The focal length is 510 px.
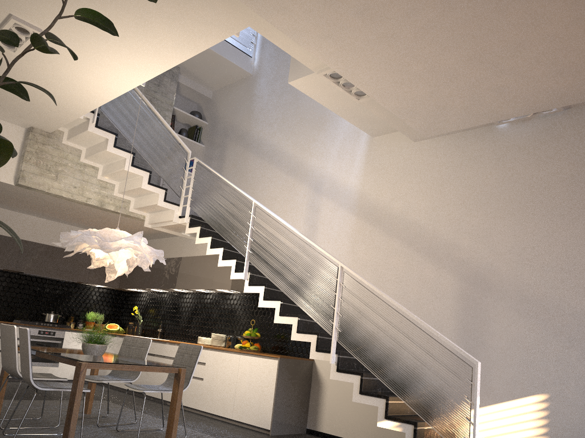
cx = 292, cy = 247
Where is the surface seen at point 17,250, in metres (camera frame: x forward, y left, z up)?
(8.25, 4.48, -0.06)

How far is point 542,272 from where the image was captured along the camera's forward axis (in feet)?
15.4

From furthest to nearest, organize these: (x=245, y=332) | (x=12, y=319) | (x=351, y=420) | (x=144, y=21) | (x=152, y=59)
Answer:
(x=12, y=319) → (x=245, y=332) → (x=351, y=420) → (x=152, y=59) → (x=144, y=21)

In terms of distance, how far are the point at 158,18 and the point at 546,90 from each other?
3359 millimetres

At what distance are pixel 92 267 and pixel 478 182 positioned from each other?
13.4 feet

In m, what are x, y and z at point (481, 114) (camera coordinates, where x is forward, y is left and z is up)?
(4.92, -1.84, 1.29)

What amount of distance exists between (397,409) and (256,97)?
571 cm

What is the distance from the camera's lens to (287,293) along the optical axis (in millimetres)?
5580

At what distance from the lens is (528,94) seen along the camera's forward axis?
4.48 m

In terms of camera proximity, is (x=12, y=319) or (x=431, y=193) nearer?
(x=431, y=193)

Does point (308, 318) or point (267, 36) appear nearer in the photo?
point (267, 36)

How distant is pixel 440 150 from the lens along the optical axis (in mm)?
5741

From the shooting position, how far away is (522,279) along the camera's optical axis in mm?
4810

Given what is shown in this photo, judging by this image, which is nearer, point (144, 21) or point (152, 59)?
point (144, 21)

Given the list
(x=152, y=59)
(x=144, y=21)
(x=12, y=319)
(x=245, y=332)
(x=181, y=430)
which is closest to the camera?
(x=144, y=21)

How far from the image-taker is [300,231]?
276 inches

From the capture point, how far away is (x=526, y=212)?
492cm

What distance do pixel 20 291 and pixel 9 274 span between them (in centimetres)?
33

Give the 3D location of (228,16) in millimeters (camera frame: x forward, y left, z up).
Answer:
(4063, 512, 1855)

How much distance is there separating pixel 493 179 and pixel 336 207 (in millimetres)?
2062

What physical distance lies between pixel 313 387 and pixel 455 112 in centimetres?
358

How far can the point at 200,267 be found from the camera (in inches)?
308

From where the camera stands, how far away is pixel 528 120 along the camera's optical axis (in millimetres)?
5108
